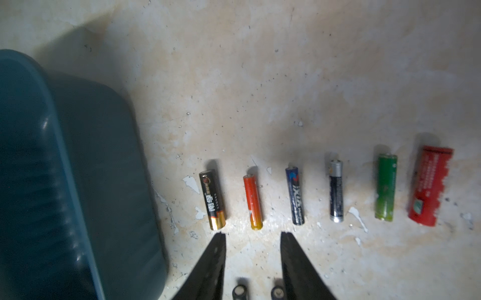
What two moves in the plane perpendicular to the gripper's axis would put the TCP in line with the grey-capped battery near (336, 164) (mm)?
Move 60 mm right and 24 mm up.
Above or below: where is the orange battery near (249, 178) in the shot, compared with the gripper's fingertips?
In the shot, the orange battery near (249, 178) is above the gripper's fingertips.
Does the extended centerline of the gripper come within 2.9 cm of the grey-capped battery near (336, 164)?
no
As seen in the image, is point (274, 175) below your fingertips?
No.
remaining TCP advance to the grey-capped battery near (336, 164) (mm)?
Approximately 42 mm.
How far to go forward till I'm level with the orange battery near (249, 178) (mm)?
52 mm from the fingertips.
